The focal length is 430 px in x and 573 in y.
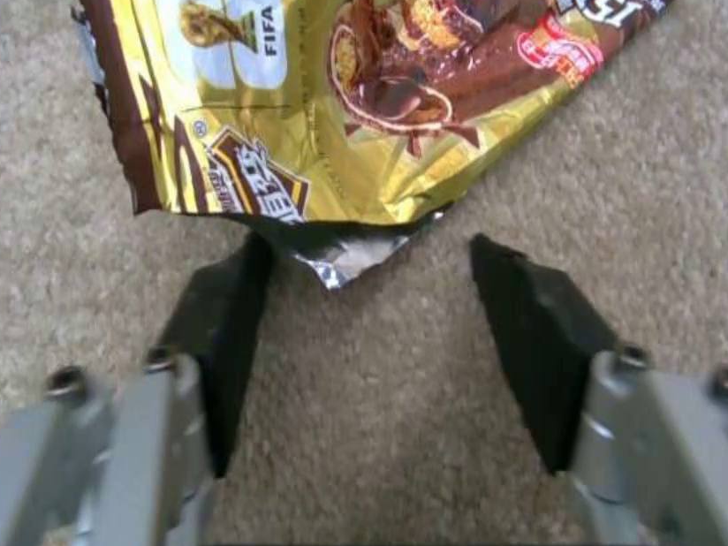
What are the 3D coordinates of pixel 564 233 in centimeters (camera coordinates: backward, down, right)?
(-14.0, -0.9, 6.4)

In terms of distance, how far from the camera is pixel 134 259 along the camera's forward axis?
0.13m

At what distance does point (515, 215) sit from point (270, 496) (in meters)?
0.10

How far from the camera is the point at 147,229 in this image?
13.1cm

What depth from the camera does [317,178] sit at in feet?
0.38

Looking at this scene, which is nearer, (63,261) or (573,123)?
(63,261)

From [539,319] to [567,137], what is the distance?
0.255 feet

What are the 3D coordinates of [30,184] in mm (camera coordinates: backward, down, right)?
(-131, -21, -107)

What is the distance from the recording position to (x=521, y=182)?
14.6 cm

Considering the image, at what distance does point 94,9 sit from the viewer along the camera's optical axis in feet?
0.29

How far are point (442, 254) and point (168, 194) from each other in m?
0.08

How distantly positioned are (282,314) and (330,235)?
0.083 ft

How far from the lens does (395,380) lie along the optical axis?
4.90 inches

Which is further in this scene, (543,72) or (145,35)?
(543,72)

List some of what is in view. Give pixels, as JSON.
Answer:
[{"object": "gold snack wrapper", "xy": [340, 80]}]

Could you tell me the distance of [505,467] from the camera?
0.12 metres

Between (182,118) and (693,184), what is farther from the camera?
(693,184)

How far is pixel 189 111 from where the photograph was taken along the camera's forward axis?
9.4 centimetres
